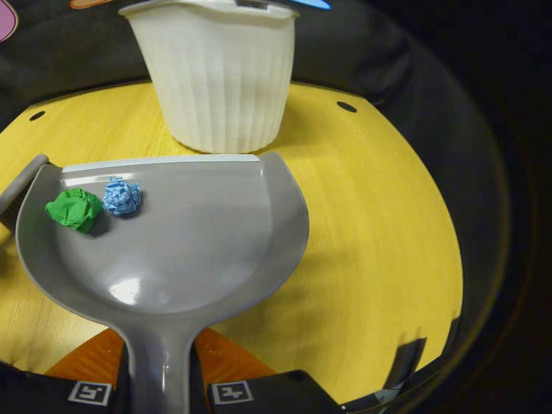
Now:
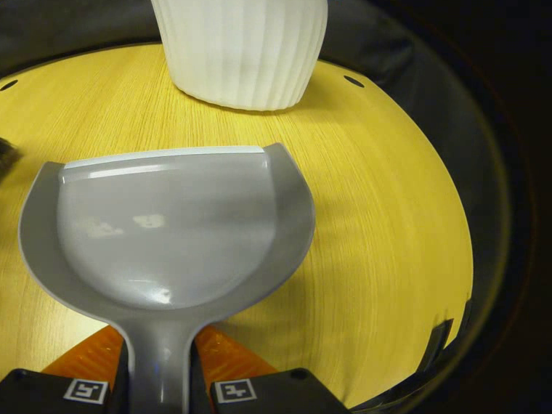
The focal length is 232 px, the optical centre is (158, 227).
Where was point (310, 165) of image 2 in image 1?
hidden
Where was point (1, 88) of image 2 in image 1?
[30, 117]
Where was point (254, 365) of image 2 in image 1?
on the gripper
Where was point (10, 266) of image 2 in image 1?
hidden
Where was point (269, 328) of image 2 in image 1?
hidden
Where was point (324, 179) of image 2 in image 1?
hidden
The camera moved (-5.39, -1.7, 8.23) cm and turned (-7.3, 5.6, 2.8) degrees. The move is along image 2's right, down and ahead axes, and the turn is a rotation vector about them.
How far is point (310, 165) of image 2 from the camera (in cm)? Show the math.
Match in image 1: hidden, so can't triangulate
Depth ~ 18.5 cm
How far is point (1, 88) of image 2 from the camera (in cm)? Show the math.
Match in image 1: (30, 117)
Lens distortion: too large to triangulate
Depth ~ 36.5 cm
